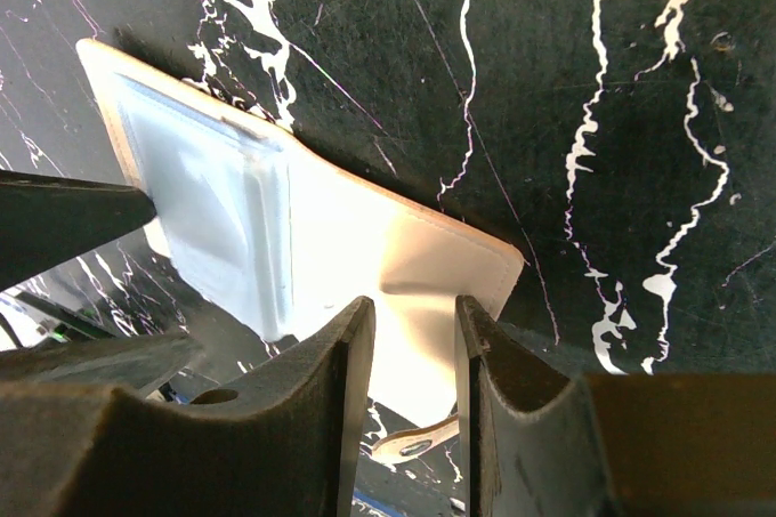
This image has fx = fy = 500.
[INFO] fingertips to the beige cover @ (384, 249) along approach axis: 1.4 centimeters.
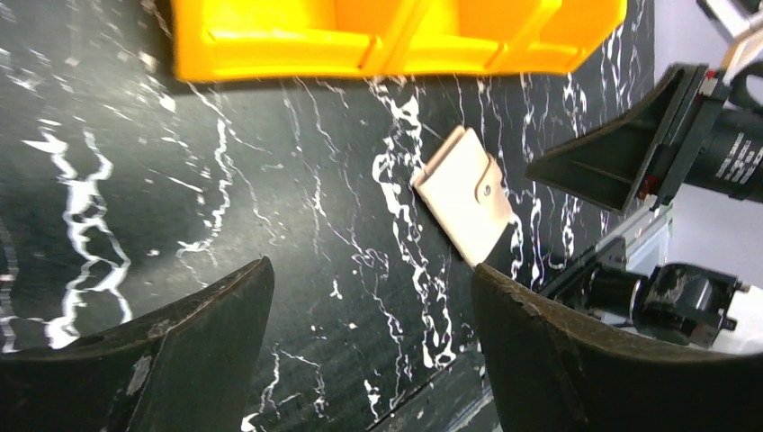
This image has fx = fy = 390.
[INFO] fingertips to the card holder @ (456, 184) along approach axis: 15.3 centimeters.
